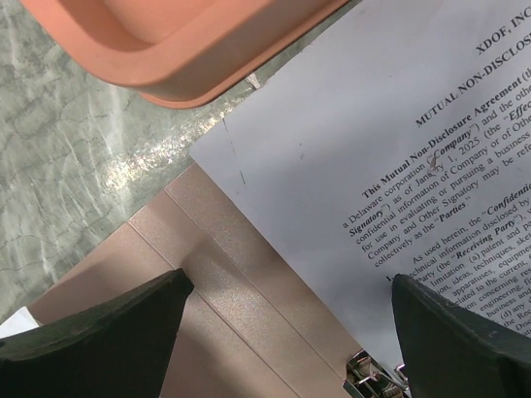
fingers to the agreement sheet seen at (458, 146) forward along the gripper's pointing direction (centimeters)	3
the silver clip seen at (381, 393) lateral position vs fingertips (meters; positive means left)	-0.04
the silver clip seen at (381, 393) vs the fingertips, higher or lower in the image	lower
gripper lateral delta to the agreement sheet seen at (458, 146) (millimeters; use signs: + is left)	-61
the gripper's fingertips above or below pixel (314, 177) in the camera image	below
